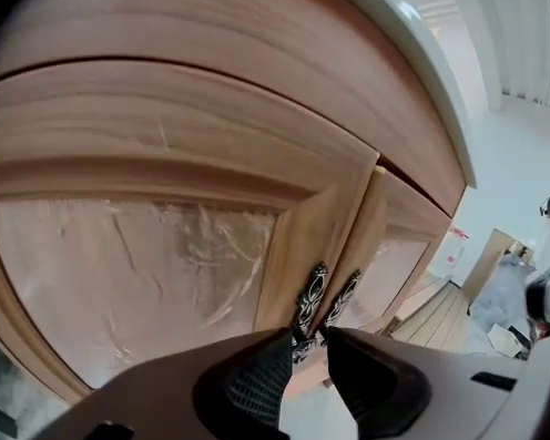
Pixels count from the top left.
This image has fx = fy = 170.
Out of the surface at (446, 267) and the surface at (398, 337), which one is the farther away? surface at (446, 267)
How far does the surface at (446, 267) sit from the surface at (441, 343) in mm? 997
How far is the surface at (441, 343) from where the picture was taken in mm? 494
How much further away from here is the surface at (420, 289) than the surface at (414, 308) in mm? 205
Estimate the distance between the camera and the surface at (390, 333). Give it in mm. 587
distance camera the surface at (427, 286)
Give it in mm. 910
